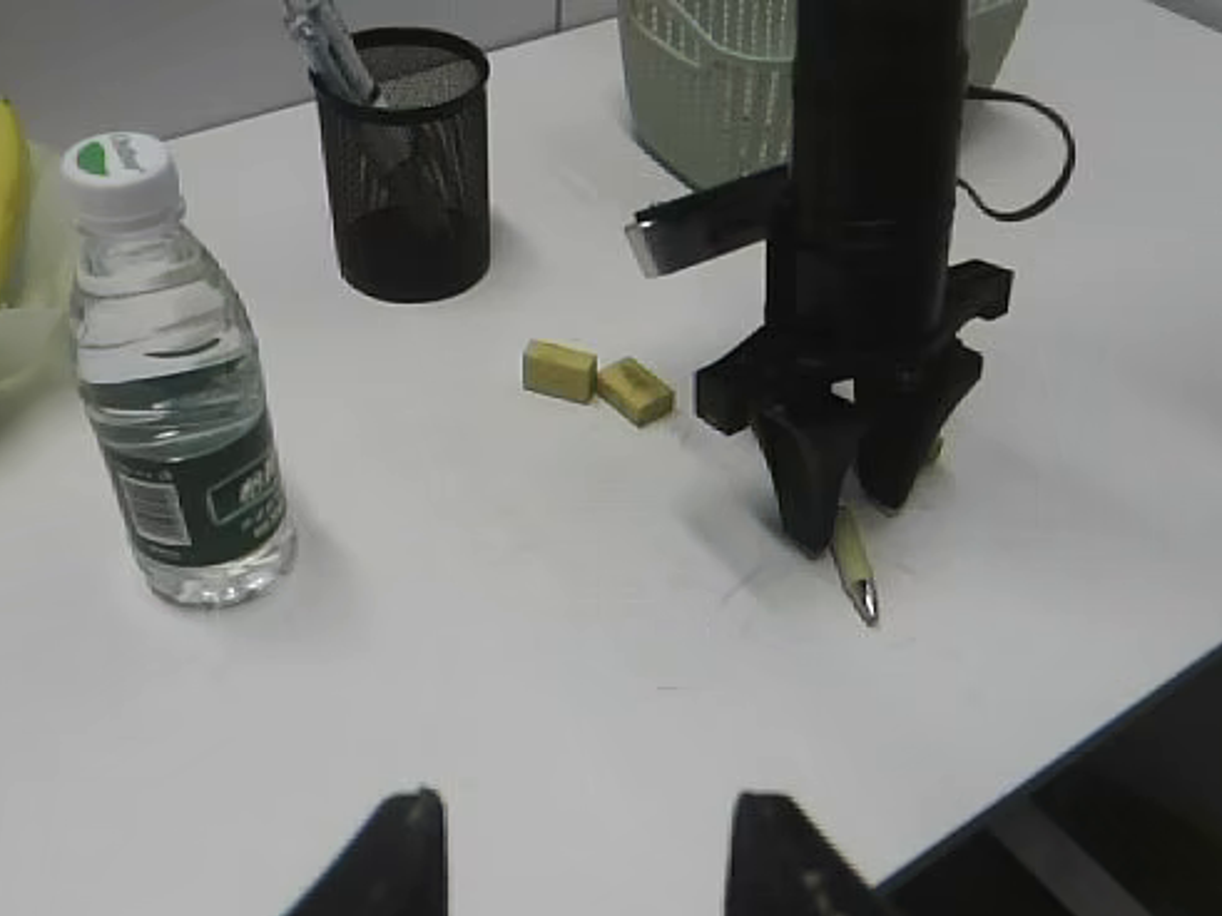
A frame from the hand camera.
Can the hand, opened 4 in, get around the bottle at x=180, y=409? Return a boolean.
True
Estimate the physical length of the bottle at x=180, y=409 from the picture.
17.2 cm.
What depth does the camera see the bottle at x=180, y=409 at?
39.3 cm.
